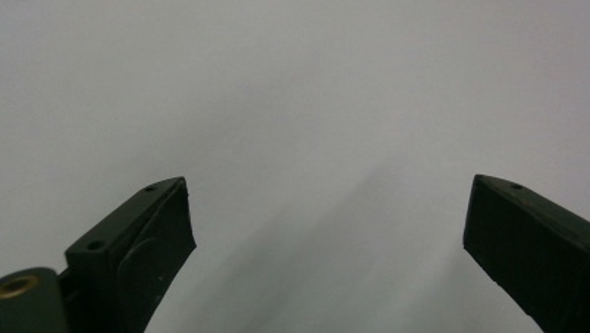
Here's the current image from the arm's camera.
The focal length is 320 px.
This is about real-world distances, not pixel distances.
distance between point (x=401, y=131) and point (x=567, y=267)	4.3 inches.
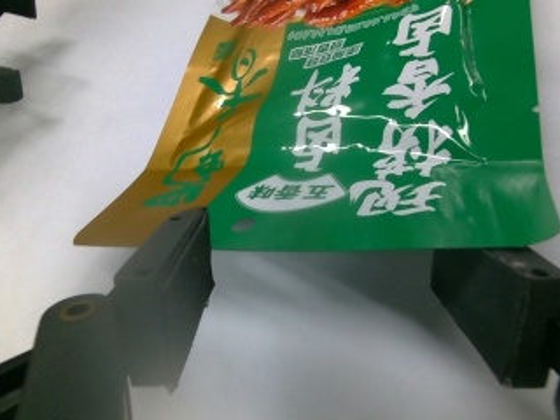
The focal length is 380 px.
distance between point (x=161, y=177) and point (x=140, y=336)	4.5 inches.
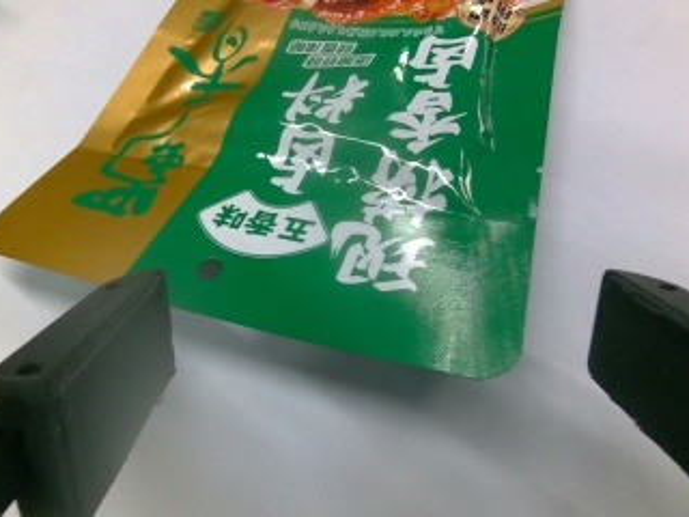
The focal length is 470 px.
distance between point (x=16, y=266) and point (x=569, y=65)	8.3 inches.
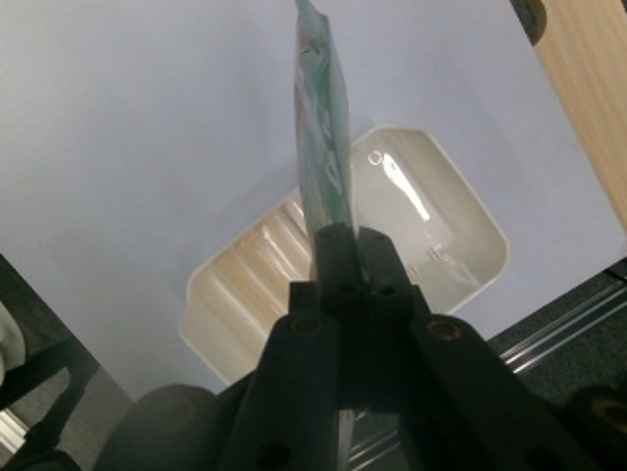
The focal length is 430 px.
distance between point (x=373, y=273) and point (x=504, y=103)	13.8 inches.
